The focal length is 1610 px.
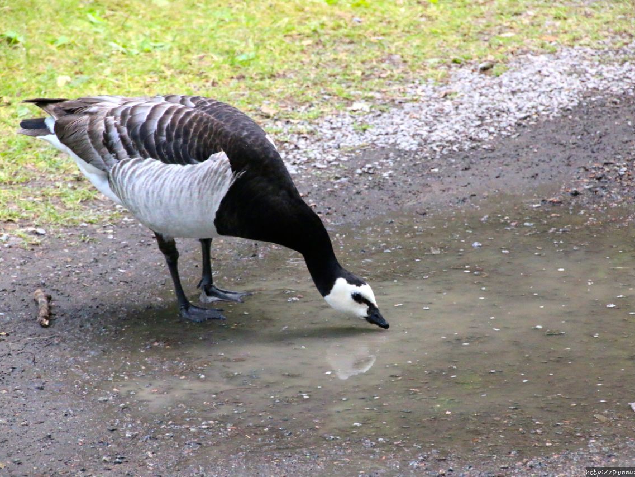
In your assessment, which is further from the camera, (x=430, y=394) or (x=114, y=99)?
(x=114, y=99)

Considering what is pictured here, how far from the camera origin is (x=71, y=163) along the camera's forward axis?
1474cm

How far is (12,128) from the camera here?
15759mm

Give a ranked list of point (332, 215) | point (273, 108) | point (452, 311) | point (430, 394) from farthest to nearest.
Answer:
point (273, 108)
point (332, 215)
point (452, 311)
point (430, 394)

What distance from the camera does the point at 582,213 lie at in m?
12.8

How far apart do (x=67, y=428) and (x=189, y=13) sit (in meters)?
13.7

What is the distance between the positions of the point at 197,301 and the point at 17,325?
1370 millimetres

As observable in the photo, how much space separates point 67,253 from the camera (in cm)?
1210

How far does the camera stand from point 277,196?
9.64 meters

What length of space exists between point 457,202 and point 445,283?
2.84m

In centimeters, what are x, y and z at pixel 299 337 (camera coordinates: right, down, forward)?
(-11, 59, 969)

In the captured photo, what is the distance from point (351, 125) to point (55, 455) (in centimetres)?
894

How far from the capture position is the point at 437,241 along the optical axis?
12.1 m

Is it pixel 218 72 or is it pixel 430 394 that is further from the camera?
pixel 218 72

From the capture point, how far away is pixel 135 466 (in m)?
7.18

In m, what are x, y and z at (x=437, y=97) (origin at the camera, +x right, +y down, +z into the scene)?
(1.27, -1.49, 17.02)

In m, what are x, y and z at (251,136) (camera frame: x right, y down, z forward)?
(-0.40, -0.62, 9.72)

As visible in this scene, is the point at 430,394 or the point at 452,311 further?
the point at 452,311

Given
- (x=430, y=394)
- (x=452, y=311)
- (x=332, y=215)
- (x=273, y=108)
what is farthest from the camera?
(x=273, y=108)

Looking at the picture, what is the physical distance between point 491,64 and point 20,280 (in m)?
8.31

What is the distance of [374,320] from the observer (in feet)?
31.8

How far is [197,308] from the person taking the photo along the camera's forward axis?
414 inches

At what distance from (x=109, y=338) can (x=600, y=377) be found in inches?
127
